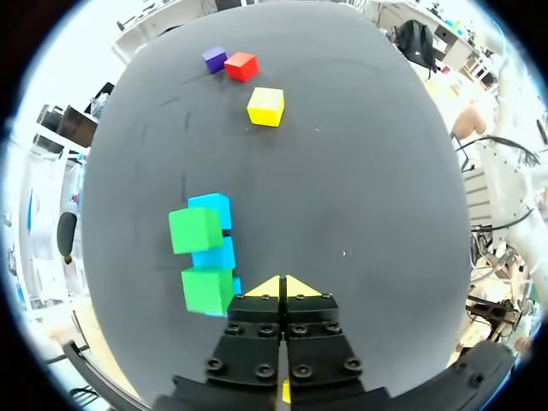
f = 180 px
Question: How much distance separates the camera from the point at column 174, row 267? (Unit: inches) A rough figure will do.
Answer: 7

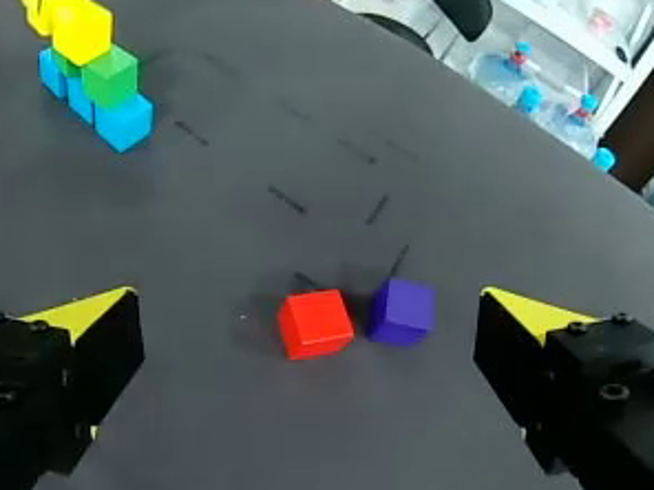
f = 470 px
Question: How much distance separates the camera from the point at column 529, row 199? (Unit: inches) A rough figure will do.
Answer: 16

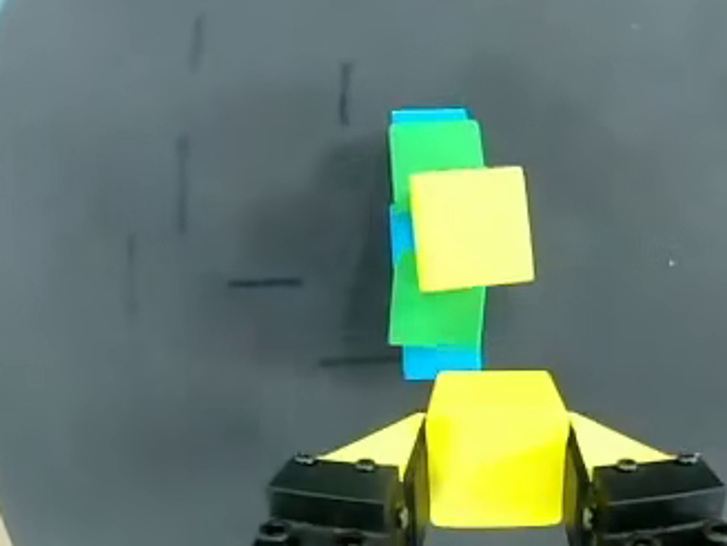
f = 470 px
Question: How much distance separates the camera from the point at column 643, row 349? (Unit: inches) A rough figure will do.
Answer: 8

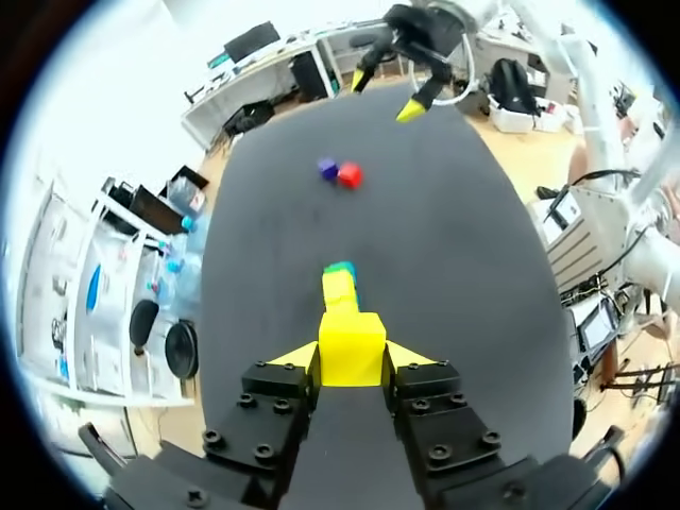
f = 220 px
Question: How much distance separates the camera from the point at column 341, row 192? (Unit: inches) A rough figure will do.
Answer: 16

